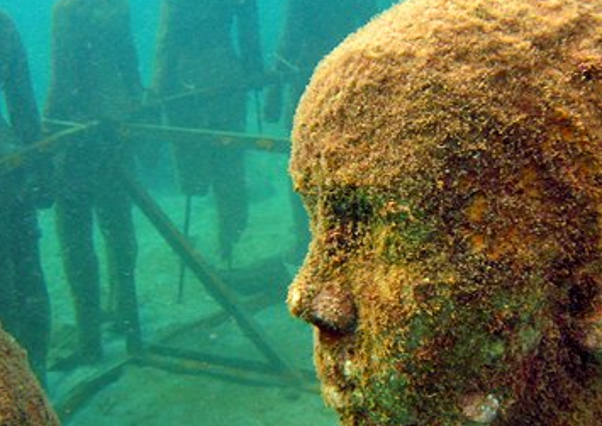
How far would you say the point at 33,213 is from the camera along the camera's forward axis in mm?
6391

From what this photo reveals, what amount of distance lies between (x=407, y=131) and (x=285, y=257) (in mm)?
8900

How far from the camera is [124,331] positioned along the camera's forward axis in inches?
285

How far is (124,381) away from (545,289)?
250 inches

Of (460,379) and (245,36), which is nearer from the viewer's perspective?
(460,379)

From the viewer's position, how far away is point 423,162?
1.04m

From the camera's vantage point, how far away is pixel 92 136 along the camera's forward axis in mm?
6863

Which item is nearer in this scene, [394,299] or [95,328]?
[394,299]

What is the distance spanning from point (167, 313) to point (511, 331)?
8.23m

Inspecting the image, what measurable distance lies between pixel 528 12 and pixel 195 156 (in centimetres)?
844

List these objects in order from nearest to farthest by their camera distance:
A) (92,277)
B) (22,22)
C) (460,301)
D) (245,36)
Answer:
(460,301) → (92,277) → (245,36) → (22,22)

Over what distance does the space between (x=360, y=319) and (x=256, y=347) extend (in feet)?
19.2

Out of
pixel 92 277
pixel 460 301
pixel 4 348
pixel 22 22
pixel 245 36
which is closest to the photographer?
pixel 460 301

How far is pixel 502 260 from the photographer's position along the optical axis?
1.02 meters

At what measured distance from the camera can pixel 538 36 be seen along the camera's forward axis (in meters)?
1.09

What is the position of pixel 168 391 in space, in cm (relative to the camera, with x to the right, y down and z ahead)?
(-123, 165, 659)

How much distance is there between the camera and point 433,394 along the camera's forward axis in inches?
41.7

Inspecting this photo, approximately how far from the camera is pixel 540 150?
1049mm

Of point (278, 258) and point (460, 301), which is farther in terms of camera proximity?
point (278, 258)

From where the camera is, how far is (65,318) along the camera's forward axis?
30.9 feet

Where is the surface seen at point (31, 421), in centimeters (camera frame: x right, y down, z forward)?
(-64, 49, 166)

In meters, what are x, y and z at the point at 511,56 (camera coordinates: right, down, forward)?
(0.30, -0.22, 1.07)

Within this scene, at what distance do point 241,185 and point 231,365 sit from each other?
3.64m
